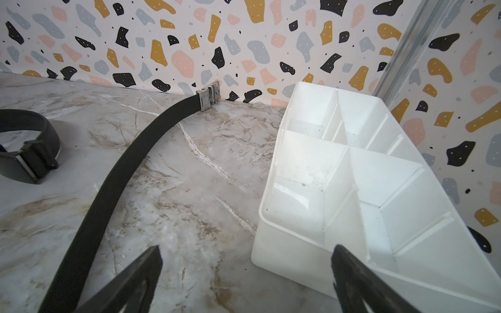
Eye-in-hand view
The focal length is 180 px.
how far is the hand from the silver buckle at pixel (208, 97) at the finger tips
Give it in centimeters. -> 35.0 centimeters, roughly.
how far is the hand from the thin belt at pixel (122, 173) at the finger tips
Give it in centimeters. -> 20.4 centimeters, roughly.
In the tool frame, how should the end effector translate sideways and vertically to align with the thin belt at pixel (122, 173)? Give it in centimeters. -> The gripper should go 15.9 centimeters left and 3.0 centimeters down.
